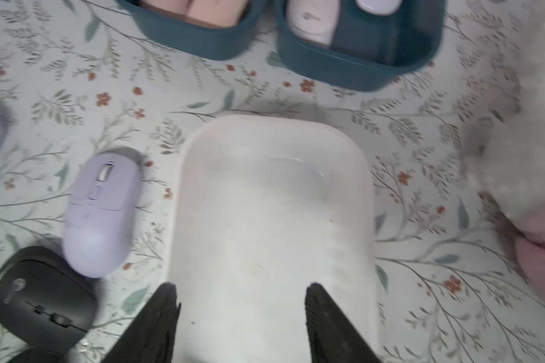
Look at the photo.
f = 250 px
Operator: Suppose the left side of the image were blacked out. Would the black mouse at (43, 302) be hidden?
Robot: yes
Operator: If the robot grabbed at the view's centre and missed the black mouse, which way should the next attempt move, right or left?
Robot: left
